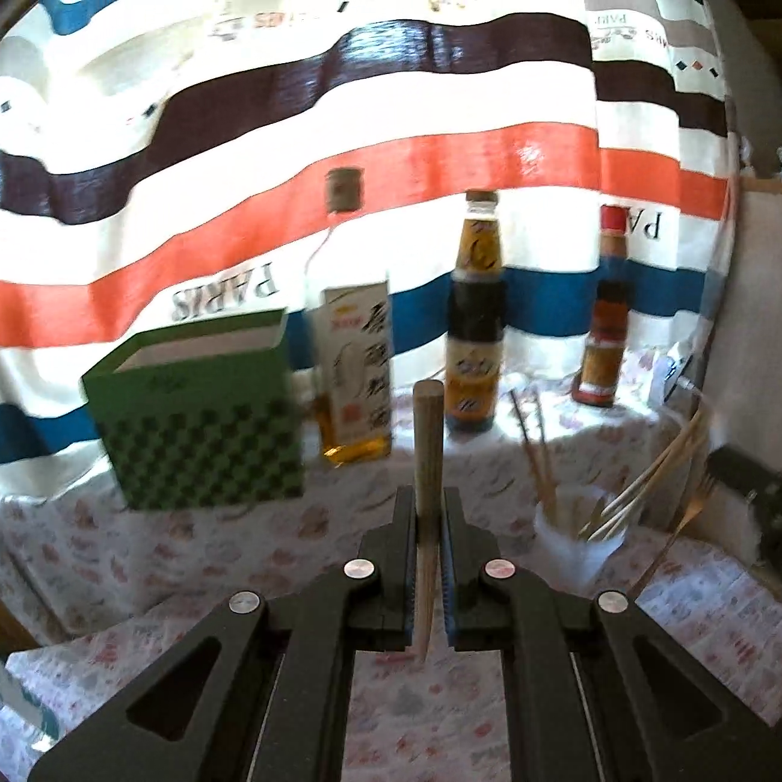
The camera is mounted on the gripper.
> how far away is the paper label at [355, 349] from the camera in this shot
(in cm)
29 centimeters
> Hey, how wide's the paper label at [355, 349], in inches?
2 inches
